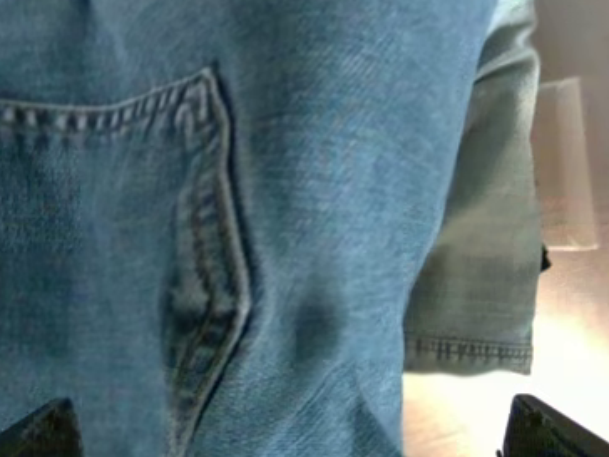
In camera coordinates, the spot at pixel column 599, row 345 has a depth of 288 mm.
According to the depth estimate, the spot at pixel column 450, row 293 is 286 mm from the camera.
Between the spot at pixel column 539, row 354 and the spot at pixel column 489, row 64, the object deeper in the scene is the spot at pixel column 539, row 354.
